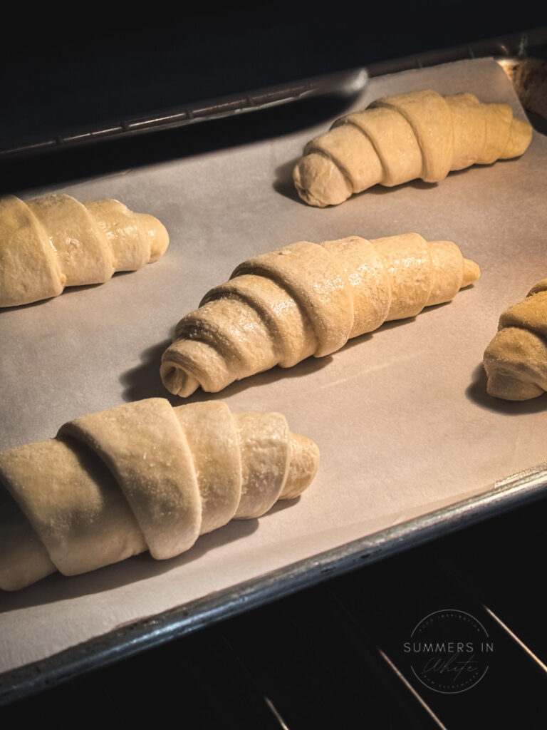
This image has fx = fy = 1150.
is the unbaked croissant at pixel (x=307, y=305) thinner than 0.02 meters across
Yes or no?
no
Could you estimate how far the unbaked croissant at pixel (x=307, y=305) is from the camera?
About 0.450 meters.
